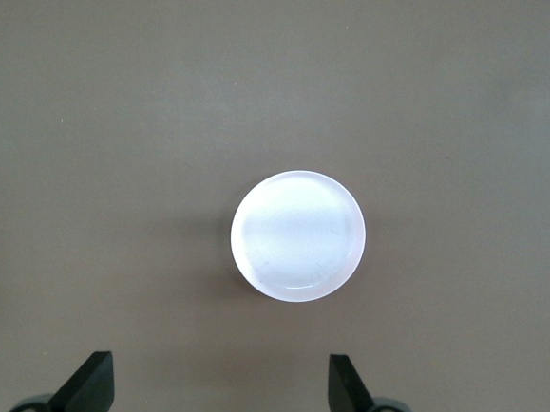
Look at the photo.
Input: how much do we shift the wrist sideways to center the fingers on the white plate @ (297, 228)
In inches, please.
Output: right: 3.3
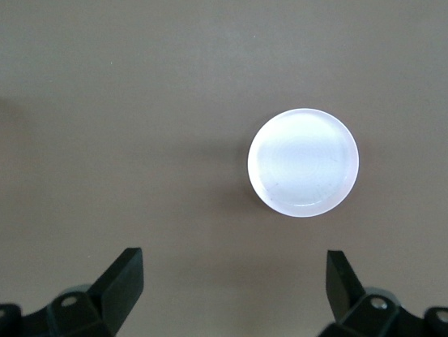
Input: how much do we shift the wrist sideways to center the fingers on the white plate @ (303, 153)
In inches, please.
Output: right: 3.6
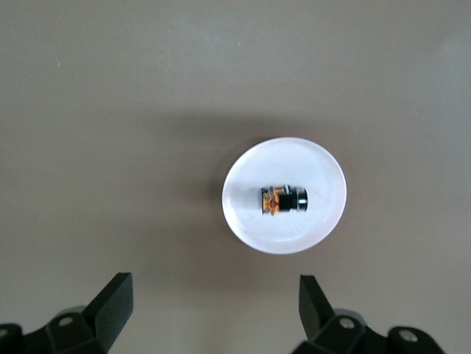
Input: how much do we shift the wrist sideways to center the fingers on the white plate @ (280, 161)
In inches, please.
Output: right: 3.1
